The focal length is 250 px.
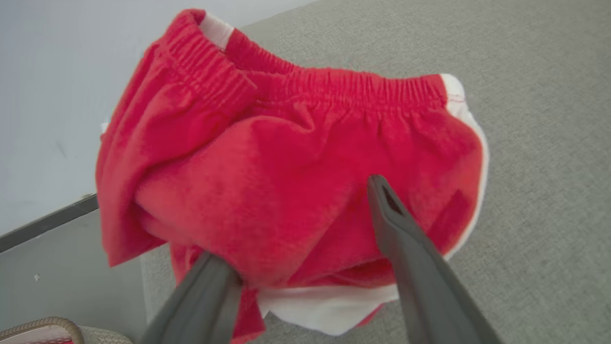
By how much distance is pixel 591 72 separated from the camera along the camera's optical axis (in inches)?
7.08

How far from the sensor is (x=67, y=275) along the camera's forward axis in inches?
19.77

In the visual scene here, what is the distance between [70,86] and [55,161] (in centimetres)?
21.0

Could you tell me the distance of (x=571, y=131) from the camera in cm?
16.1

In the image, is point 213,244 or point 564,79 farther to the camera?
point 564,79

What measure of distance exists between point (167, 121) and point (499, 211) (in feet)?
0.580

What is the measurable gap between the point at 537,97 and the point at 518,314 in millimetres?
148

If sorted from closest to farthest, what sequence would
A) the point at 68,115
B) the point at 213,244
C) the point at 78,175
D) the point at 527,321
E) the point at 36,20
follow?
the point at 213,244 → the point at 527,321 → the point at 36,20 → the point at 68,115 → the point at 78,175

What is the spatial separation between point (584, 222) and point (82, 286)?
72.6cm

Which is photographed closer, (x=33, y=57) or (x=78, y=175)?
(x=33, y=57)

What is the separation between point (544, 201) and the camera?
0.474ft

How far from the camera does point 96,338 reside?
1.090ft

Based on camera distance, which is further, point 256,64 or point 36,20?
point 36,20

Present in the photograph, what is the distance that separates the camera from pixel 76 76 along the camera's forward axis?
1.260ft

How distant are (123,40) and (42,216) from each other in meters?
0.504

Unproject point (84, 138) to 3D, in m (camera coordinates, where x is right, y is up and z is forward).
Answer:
(-0.433, 0.065, 0.487)

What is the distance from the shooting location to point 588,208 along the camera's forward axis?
0.457 ft

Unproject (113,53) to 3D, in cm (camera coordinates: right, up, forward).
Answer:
(-29.1, 18.0, 37.8)

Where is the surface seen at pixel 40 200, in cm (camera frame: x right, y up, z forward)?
(-62.7, -6.6, 57.8)

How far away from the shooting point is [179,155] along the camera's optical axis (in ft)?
0.301

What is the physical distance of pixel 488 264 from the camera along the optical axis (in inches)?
5.25

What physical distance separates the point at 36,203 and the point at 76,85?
1.286 ft

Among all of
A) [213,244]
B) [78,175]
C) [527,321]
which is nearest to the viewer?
[213,244]
